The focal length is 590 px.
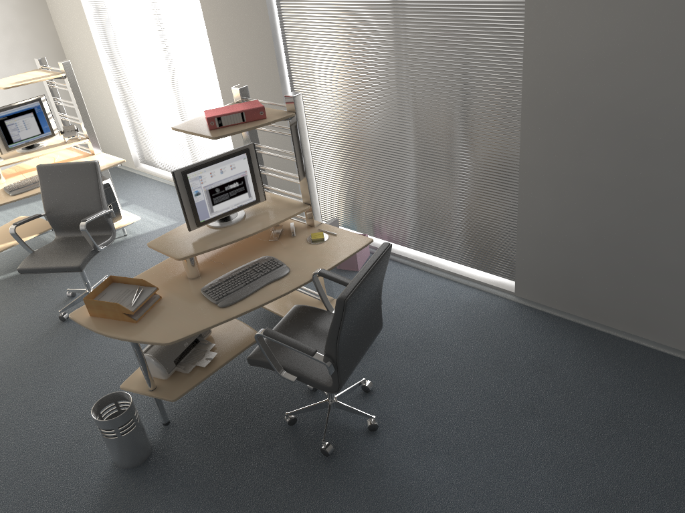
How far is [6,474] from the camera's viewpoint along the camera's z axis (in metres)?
3.26

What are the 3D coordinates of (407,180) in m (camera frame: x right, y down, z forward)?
(0.47, -0.55, 4.28)

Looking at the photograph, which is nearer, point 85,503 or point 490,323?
point 85,503

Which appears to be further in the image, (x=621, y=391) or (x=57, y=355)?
(x=57, y=355)

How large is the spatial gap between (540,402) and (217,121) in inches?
91.8

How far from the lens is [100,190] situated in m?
4.36

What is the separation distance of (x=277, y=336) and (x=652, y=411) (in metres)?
2.00

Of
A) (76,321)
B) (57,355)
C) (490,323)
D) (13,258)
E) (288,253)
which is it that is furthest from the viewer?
(13,258)

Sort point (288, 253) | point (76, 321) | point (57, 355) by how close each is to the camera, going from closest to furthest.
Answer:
point (76, 321)
point (288, 253)
point (57, 355)

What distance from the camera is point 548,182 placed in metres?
3.46

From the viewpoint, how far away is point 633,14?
108 inches

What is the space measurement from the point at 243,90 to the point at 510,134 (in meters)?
1.63

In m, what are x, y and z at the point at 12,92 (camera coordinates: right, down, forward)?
(-3.60, -1.79, 6.47)

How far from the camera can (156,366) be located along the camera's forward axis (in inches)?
129

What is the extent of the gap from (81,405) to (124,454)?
0.71 metres

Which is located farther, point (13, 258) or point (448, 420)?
point (13, 258)

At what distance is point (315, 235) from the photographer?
3.58m

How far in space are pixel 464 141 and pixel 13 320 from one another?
3.63 metres

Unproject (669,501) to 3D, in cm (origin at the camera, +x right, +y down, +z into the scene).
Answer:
(147, 110, 265)

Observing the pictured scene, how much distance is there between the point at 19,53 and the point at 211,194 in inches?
176

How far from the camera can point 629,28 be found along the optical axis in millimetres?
2796

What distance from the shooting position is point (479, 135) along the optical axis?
3.70 meters

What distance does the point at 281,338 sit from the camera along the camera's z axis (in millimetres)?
2755
